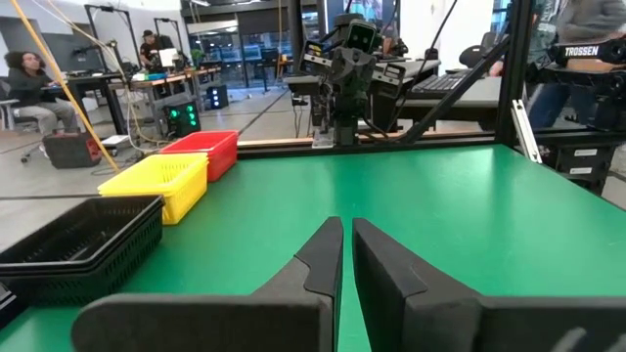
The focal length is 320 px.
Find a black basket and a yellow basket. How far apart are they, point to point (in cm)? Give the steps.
Black basket: at (68, 265), depth: about 29.7 cm
Yellow basket: at (174, 185), depth: about 45.2 cm
Difference in the image plane: about 8.0 cm
Depth difference = 45.2 - 29.7 = 15.5 cm
Total distance = sqrt(difference in the image plane^2 + depth difference^2) = sqrt(8.0^2 + 15.5^2) = 17.4 cm
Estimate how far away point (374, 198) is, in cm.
51.6
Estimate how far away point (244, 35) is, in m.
4.808
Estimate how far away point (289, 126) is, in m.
4.216
